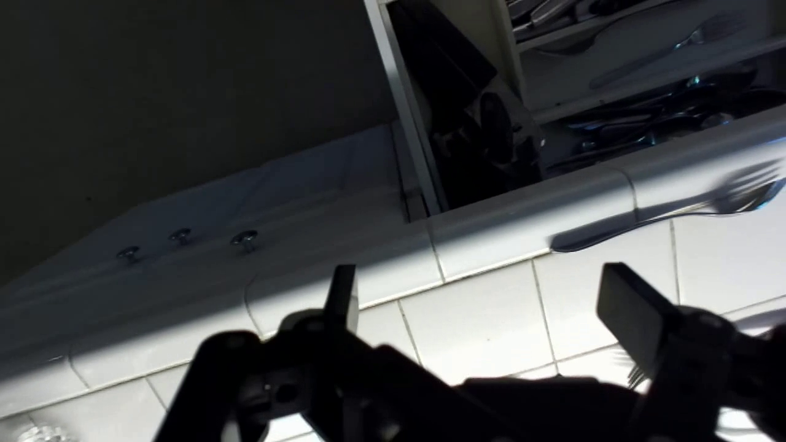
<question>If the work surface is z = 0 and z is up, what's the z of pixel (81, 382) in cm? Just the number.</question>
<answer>0.0</answer>
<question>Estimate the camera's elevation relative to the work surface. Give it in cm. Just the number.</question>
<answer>32.2</answer>
